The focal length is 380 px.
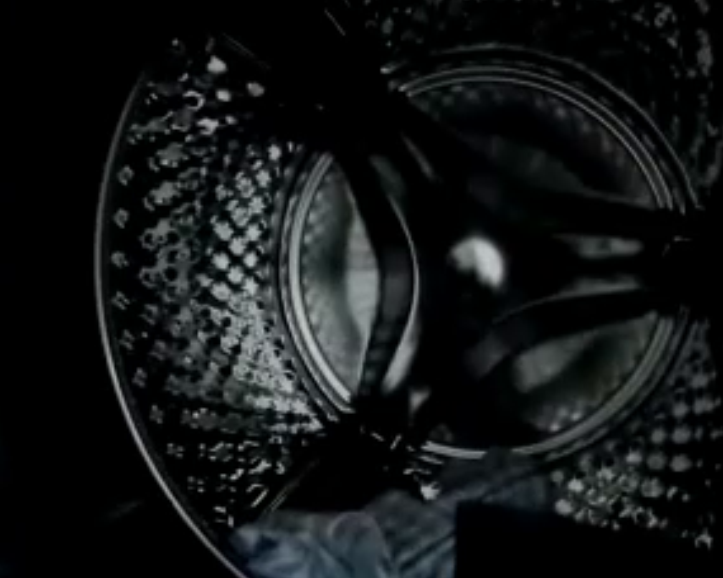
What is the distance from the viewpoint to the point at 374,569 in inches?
7.03

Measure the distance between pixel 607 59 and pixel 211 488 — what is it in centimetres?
63.3

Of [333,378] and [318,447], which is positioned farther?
[333,378]

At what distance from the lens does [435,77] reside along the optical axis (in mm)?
470

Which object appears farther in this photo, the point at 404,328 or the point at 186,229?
the point at 404,328

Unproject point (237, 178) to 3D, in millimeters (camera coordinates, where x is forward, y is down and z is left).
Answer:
(429, -132, 143)

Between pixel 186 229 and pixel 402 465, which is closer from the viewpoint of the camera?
pixel 186 229

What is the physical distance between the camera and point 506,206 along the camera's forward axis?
1.514 ft

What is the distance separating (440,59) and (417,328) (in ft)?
1.140

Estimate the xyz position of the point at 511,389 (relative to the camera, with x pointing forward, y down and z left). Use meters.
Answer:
(0.476, 0.126, -0.195)

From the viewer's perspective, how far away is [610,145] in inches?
16.46

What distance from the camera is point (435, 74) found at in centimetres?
46.8

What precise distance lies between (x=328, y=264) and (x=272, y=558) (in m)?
0.397

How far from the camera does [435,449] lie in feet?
1.630

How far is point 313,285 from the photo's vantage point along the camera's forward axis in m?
0.532

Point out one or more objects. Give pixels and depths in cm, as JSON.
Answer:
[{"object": "dark drum", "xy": [196, 259], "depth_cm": 39.3}]

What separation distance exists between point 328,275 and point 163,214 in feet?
0.798

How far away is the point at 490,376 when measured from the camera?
0.482 metres
